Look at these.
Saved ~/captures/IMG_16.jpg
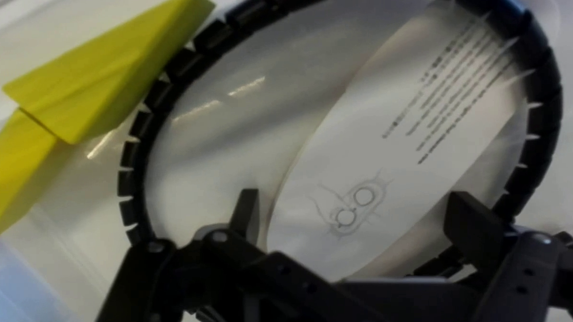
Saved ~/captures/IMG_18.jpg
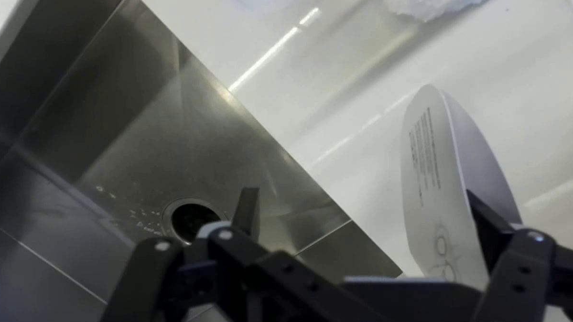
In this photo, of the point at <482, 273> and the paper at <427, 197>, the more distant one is the paper at <427, 197>.
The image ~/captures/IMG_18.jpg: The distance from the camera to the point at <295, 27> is 25.3 centimetres.
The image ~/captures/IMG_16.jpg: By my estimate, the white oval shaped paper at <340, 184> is 14.9 centimetres from the camera.
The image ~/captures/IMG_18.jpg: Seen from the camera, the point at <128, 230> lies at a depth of 58.8 centimetres.
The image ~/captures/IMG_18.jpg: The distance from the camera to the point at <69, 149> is 52.1 centimetres.
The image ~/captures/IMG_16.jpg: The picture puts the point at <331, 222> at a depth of 15.5 centimetres.
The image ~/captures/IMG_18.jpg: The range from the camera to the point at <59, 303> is 69.4 centimetres.
